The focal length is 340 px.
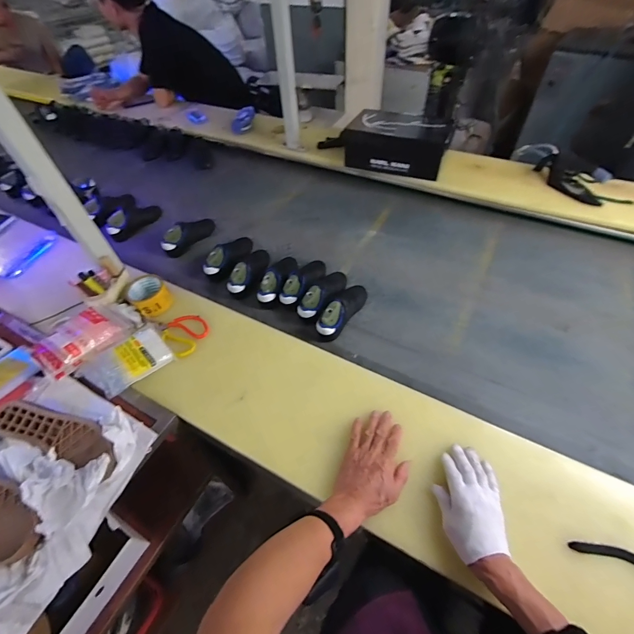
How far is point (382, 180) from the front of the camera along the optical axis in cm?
125.3

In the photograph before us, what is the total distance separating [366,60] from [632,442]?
1.393 metres

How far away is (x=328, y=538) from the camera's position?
1.422 feet

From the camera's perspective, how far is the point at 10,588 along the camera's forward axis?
479 mm

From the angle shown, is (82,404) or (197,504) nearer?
(82,404)

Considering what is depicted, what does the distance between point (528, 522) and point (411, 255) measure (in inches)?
27.07

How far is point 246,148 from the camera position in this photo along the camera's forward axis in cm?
141.4

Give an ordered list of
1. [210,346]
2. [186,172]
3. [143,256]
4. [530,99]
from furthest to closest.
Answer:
1. [530,99]
2. [186,172]
3. [143,256]
4. [210,346]

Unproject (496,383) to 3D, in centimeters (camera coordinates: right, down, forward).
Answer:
(39.7, 14.8, 75.1)

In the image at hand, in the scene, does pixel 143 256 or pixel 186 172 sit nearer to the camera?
pixel 143 256

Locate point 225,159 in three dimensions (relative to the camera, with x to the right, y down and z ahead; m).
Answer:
(-0.371, -0.641, 1.378)

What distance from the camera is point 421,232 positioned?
1059 mm

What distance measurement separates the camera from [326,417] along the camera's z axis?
0.683 metres

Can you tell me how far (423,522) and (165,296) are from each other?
733 millimetres

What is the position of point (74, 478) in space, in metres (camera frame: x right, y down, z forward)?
(-0.409, 0.272, 0.571)

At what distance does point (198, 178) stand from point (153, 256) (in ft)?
1.395

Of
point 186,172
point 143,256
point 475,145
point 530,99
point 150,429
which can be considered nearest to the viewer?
point 150,429

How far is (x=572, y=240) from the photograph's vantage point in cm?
95.5

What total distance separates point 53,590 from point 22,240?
1.056 m

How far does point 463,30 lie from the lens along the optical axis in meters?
1.048

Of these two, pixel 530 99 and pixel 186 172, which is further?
pixel 530 99

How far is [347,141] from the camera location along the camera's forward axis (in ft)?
3.840

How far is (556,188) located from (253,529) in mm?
1524
